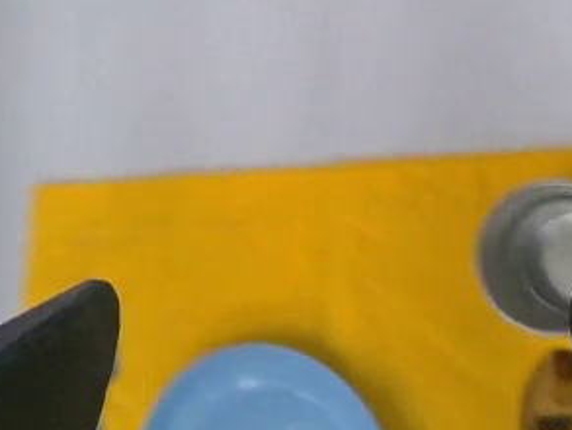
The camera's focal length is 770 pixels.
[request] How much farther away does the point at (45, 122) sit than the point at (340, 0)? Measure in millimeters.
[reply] About 123 millimetres.
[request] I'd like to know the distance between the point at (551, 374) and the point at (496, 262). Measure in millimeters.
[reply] About 80 millimetres.
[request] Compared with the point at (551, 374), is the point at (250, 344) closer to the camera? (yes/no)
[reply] No.
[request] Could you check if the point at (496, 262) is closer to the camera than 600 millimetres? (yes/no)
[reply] Yes.
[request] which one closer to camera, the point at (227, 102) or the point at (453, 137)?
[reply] The point at (453, 137).
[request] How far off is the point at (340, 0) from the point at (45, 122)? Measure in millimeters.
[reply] About 280 millimetres.
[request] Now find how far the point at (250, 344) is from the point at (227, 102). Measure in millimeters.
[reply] About 183 millimetres.
